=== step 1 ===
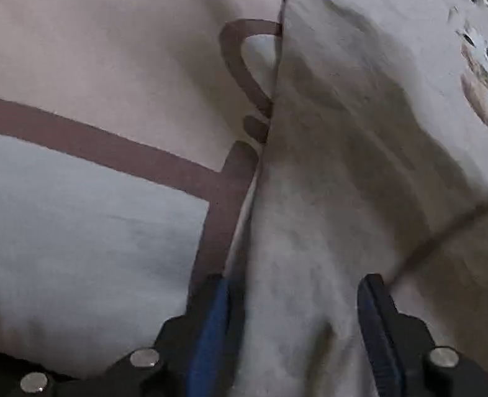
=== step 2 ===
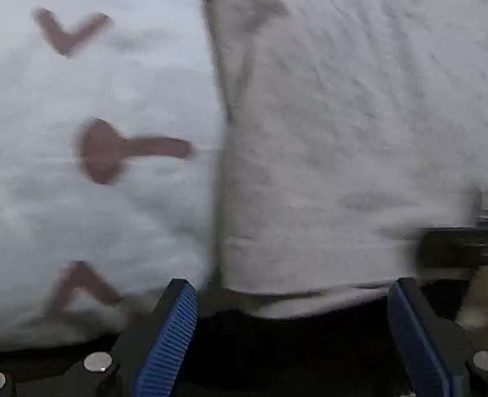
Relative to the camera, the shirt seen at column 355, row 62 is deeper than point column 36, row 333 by 3 in.
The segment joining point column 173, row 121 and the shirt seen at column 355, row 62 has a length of 4 in.
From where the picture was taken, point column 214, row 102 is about 6 in away.
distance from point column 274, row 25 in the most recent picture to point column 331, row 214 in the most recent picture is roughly 4 in
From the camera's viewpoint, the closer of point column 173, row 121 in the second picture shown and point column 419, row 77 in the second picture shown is point column 173, row 121 in the second picture shown.
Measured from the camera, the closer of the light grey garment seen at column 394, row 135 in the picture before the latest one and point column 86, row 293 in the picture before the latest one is point column 86, row 293 in the picture before the latest one.
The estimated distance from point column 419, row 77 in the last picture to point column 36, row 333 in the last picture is 10 in.
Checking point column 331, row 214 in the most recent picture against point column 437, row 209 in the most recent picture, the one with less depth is point column 331, row 214 in the most recent picture.
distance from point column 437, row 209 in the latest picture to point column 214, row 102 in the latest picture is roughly 5 in
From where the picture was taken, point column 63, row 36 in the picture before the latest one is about 5 in away.
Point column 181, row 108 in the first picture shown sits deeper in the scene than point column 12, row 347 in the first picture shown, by 2 in.
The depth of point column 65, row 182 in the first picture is 4 in.
